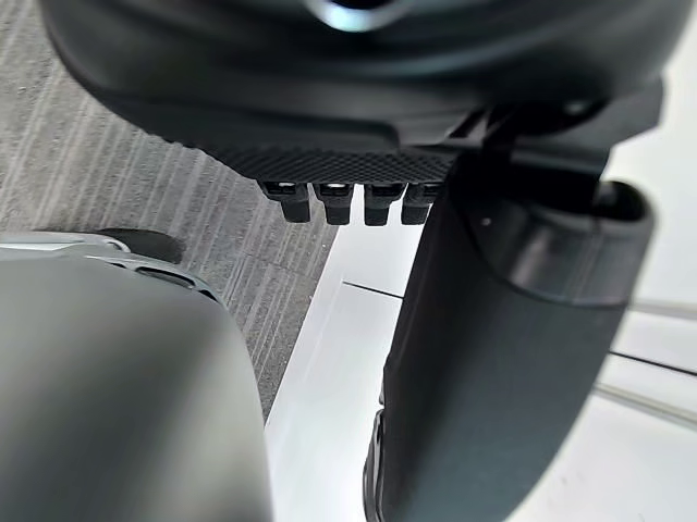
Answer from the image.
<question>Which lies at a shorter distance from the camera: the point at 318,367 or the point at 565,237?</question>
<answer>It's the point at 565,237.</answer>
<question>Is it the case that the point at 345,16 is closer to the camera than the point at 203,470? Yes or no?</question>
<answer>Yes</answer>
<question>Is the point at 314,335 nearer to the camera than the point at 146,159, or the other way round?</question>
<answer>The point at 146,159 is nearer.</answer>
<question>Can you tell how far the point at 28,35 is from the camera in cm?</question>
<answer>Estimated at 40.5 cm.</answer>
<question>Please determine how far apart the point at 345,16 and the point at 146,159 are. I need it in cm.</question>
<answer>Somewhere around 57.7 cm.</answer>
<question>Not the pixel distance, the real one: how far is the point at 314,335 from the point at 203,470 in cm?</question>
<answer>46.7 cm or so.</answer>
